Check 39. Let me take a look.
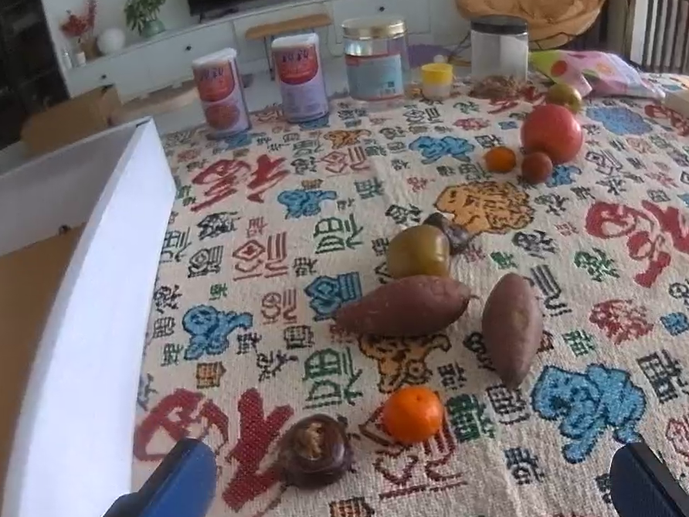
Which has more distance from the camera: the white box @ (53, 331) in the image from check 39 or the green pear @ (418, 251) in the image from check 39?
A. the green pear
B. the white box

A.

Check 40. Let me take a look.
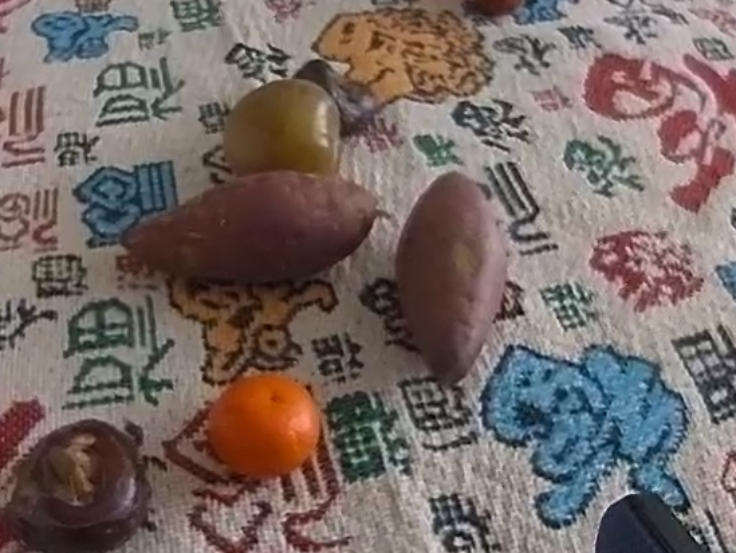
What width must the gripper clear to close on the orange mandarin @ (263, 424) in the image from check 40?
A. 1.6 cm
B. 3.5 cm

B.

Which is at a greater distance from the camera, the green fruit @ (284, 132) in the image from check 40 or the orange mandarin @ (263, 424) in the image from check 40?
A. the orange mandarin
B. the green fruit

B.

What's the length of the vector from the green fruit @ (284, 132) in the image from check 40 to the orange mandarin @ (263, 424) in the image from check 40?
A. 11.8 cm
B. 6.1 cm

A.

